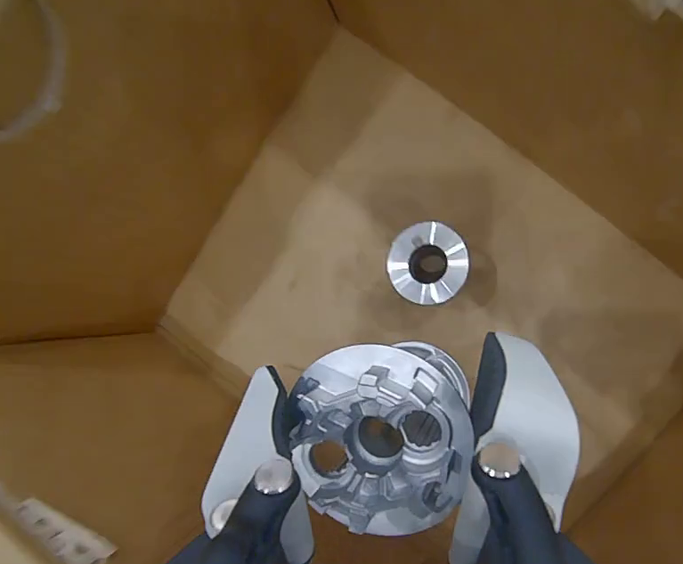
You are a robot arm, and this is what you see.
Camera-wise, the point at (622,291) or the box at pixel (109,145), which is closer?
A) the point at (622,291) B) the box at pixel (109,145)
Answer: B
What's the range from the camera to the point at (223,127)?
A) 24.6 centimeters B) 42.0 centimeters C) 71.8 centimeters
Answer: A
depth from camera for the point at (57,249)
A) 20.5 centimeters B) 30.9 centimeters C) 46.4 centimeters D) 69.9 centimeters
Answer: A
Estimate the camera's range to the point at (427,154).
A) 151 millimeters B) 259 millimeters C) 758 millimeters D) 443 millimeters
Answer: B
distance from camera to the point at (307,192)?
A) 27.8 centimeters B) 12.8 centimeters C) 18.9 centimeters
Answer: A
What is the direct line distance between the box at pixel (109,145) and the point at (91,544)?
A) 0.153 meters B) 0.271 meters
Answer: A
